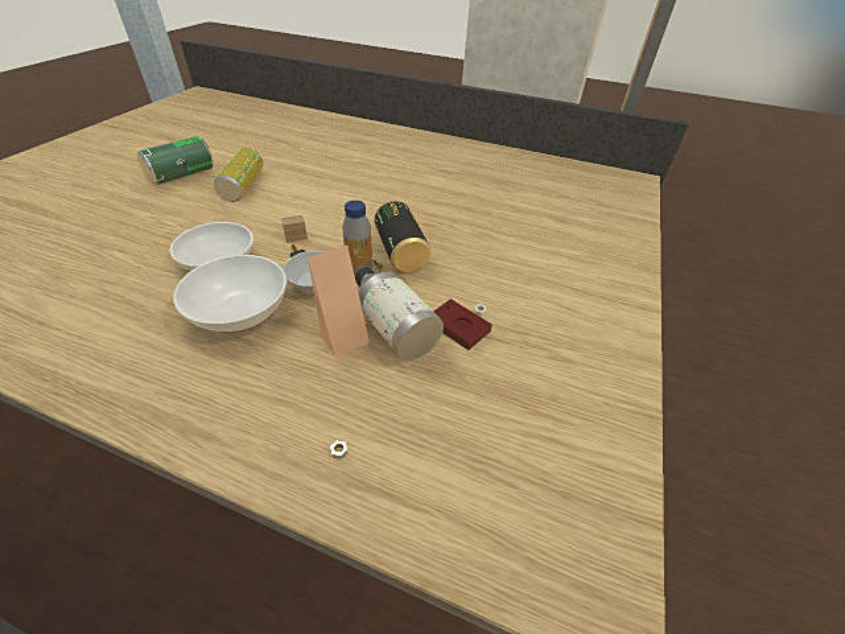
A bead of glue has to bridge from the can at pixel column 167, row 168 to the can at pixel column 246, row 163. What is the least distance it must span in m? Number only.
0.048
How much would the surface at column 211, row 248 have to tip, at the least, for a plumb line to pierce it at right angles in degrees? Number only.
2
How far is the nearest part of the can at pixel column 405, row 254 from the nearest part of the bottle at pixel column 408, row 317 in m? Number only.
0.044
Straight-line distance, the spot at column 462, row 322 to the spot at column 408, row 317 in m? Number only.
0.107
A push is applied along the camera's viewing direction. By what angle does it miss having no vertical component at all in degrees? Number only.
44
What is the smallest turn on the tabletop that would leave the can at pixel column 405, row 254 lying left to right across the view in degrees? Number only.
73
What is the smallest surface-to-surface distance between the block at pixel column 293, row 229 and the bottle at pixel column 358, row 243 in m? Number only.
0.101
